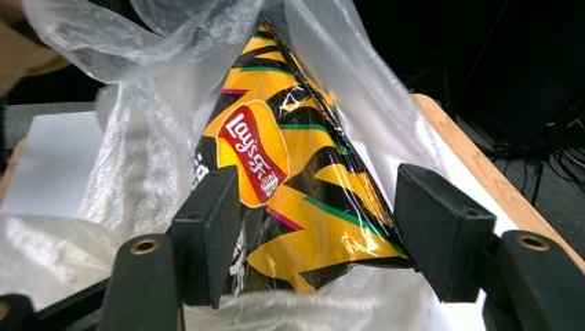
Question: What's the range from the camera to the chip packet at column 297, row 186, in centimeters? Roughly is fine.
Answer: 13 centimeters.

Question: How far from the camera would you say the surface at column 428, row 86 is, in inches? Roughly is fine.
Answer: 54 inches.

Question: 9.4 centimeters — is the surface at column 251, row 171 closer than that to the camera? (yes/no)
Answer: No.

